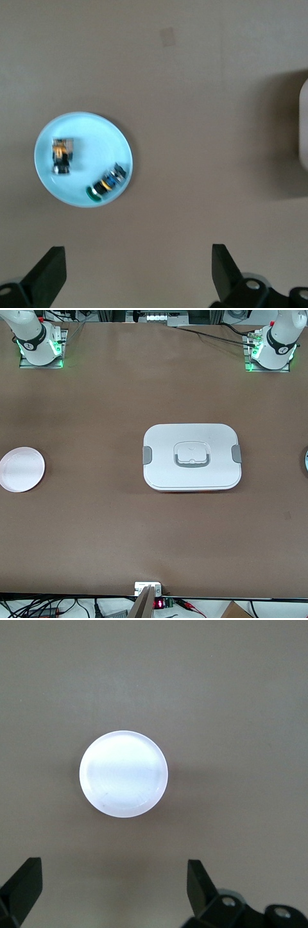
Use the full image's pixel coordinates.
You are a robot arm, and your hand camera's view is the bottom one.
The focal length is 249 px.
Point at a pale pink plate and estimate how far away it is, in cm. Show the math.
Position in the image: (123, 774)
Endpoints: (92, 743), (154, 805)
Size in the image = sqrt((154 - 92)^2 + (805 - 743)^2) = 88 px
True size: about 18.7 cm
Distance = focal length * true size / size in the image = 249 * 18.7 / 88 = 52.9 cm
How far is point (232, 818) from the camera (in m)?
0.56
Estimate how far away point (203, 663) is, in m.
0.50
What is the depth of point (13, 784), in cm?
53.9
